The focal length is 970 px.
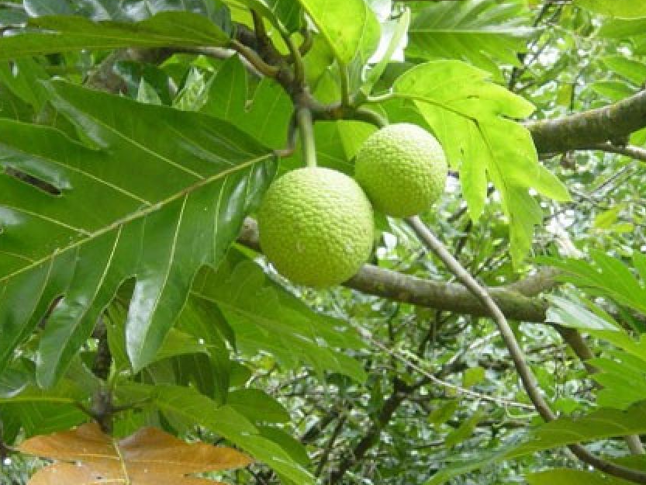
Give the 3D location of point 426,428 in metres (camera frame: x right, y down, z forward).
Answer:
(0.33, 0.58, 3.05)

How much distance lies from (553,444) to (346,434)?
5.34 ft

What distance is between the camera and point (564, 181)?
11.1ft

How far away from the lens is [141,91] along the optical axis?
1419mm

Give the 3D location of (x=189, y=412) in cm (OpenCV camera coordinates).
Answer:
(-19, 24, 138)

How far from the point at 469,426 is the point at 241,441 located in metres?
1.16

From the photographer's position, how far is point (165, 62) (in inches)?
79.6

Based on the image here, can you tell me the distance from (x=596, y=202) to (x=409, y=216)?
6.27ft

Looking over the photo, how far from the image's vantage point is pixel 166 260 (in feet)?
4.09

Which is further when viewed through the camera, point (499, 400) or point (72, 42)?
point (499, 400)

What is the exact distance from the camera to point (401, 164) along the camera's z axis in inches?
50.7

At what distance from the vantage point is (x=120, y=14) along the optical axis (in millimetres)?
1355

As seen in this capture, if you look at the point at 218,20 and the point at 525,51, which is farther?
the point at 525,51

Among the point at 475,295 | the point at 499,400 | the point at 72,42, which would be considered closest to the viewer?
the point at 72,42

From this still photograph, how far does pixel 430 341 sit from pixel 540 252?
0.47 metres

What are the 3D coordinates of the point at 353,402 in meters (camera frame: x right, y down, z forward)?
(0.09, 0.49, 2.99)

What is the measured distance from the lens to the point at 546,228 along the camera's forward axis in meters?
2.79

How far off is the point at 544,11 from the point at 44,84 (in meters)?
2.16

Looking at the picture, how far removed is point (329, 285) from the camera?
1.29 m

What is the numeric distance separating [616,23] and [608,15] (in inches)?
32.6

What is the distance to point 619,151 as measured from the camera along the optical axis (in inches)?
80.9

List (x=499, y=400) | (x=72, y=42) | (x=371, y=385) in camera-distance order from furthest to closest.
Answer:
(x=371, y=385)
(x=499, y=400)
(x=72, y=42)

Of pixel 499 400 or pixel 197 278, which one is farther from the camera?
pixel 499 400
